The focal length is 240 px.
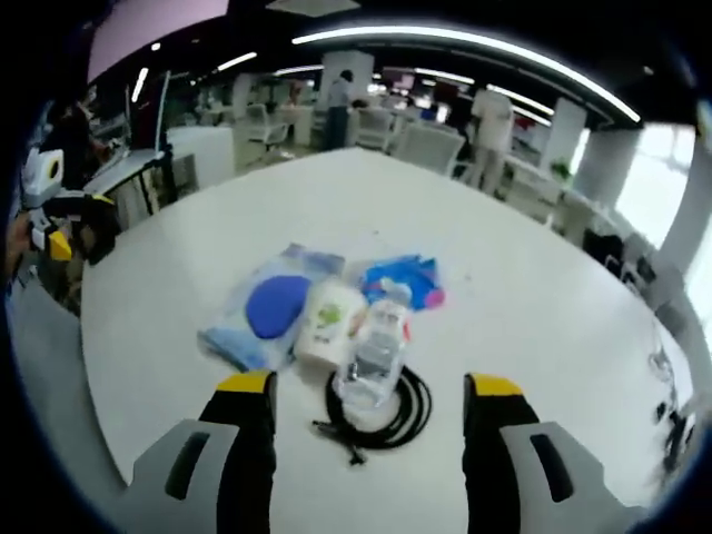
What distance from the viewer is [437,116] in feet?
8.519

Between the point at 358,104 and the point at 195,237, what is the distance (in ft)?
10.031

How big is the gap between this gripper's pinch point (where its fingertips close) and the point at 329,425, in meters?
0.120

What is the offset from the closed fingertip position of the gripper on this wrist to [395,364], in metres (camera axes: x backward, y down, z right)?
(-0.099, 0.039, 0.017)

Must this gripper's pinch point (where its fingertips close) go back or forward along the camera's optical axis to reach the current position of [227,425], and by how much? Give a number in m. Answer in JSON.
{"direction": "back", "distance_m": 0.074}

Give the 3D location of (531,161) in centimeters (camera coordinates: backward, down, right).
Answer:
(-387.4, -241.9, 360.9)

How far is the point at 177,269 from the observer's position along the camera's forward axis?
0.316 m

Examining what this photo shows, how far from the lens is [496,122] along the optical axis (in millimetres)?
1748

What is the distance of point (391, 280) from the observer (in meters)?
0.344

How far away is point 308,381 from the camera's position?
9.20 inches

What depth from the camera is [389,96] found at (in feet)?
9.132

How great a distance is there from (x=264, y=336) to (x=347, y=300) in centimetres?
11.3

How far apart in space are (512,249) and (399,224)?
0.298m

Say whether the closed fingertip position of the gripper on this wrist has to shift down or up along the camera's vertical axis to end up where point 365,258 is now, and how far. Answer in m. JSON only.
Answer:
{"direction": "up", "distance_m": 0.077}

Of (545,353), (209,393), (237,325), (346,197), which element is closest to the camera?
(209,393)

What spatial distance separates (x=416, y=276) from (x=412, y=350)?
0.121 meters

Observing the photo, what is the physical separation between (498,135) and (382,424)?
258.0cm

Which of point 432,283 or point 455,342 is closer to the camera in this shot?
point 455,342

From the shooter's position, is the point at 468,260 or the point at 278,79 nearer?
the point at 468,260

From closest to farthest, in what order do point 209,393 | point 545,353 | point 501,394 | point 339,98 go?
point 501,394
point 209,393
point 545,353
point 339,98

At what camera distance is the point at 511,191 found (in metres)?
2.351

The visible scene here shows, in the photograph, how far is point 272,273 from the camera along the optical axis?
0.329 m

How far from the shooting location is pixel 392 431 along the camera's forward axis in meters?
0.191

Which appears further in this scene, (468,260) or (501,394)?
(468,260)

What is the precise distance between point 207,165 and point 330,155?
1.460 meters

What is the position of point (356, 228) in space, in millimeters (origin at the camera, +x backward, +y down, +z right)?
(-474, -87, -22)

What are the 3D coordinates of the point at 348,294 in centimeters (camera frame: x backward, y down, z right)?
(-24.8, 2.4, -2.0)
